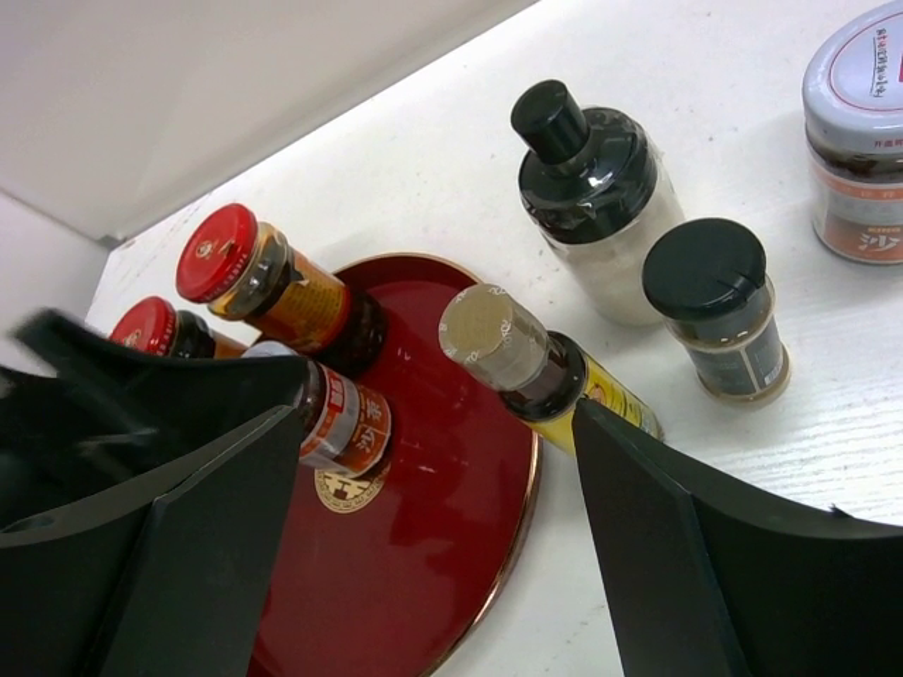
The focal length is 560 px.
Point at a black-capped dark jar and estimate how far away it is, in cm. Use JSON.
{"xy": [597, 193], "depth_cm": 22.6}
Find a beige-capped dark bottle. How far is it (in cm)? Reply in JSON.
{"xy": [541, 373], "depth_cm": 18.9}
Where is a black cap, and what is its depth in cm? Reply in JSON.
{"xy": [703, 268], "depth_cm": 19.3}
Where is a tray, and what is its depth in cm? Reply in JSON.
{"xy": [397, 557], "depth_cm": 33.3}
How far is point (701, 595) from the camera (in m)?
0.073
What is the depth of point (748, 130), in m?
0.324
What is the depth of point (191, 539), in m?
0.089
